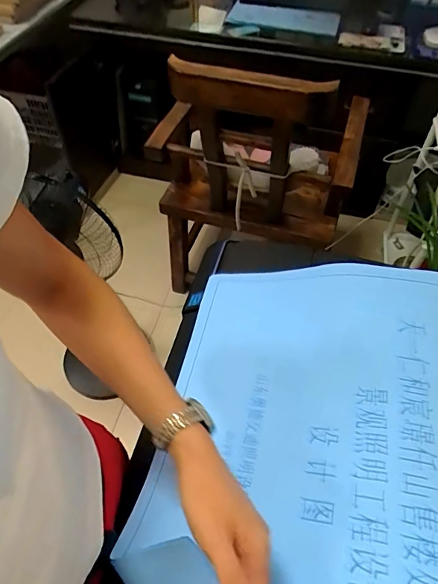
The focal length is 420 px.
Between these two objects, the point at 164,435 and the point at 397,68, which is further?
the point at 397,68

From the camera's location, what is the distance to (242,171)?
1248mm

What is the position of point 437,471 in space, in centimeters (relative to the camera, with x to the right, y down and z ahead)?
(22.9, 18.8, 44.3)

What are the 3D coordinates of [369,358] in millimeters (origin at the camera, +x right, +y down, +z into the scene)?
(195, 87, 551)

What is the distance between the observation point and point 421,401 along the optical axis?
49.2 cm

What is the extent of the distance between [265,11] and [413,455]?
5.812 feet

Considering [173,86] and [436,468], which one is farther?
[173,86]

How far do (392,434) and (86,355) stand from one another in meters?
0.346

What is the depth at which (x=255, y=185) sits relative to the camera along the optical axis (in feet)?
4.286

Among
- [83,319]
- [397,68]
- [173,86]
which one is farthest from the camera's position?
[397,68]

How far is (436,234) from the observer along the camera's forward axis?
42.75 inches

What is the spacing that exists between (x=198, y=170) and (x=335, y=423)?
126.3cm

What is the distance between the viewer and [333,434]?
496mm

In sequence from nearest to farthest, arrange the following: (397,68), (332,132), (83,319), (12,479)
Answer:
(12,479), (83,319), (397,68), (332,132)

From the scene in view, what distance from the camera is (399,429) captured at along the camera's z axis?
1.561 ft

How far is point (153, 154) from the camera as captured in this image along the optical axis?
1261 mm

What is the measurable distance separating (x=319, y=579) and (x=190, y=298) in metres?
0.448

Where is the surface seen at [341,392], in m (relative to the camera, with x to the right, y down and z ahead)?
(0.152, 0.125, 0.526)

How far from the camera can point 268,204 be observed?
1397mm

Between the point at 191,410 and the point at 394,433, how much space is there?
0.244 meters

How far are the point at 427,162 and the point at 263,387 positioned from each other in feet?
3.075

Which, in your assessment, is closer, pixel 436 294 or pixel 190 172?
pixel 436 294

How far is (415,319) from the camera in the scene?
1.846ft
